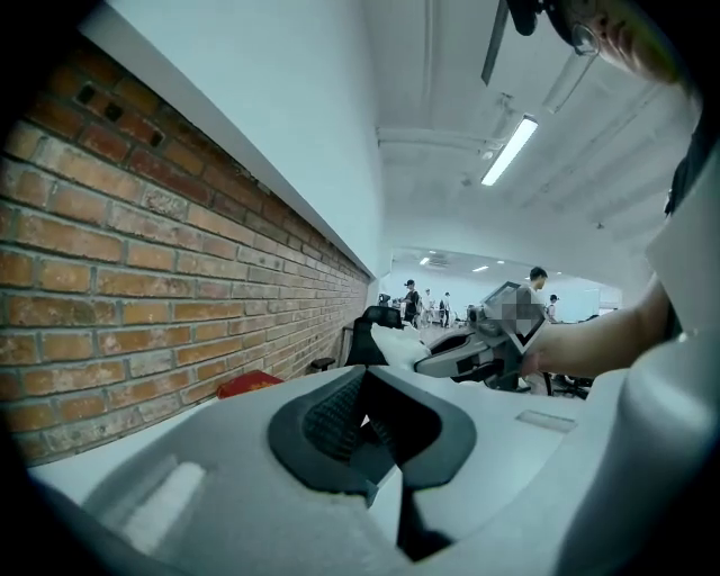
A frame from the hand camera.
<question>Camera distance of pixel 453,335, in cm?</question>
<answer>approx. 25.2 cm</answer>
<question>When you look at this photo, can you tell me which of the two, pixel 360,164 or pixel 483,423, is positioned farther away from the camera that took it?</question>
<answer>pixel 360,164</answer>
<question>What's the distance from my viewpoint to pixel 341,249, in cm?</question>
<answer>approx. 120.2 cm</answer>
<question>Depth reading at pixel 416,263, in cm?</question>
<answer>approx. 456.9 cm</answer>
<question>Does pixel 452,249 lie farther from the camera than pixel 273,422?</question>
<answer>yep</answer>
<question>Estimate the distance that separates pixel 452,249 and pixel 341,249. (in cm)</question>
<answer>approx. 244.7 cm</answer>
